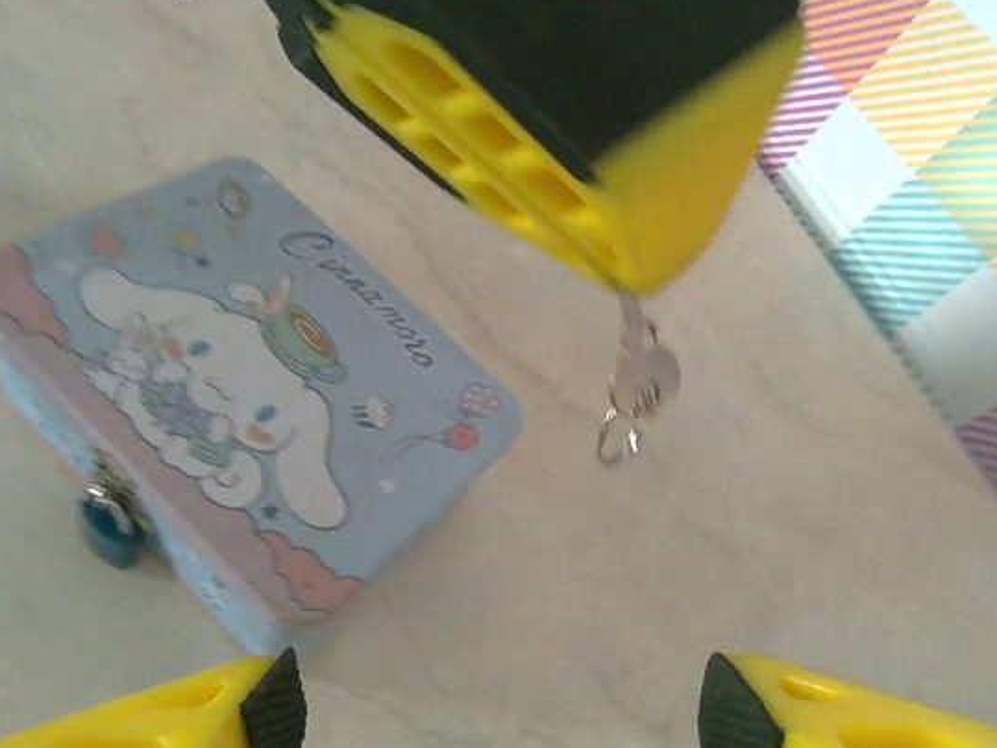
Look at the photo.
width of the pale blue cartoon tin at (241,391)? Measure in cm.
17.4 cm

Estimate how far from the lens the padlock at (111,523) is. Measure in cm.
26.1 cm

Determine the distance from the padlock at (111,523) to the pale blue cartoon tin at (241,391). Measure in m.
0.068 m

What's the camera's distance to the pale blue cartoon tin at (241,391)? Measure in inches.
10.1 in

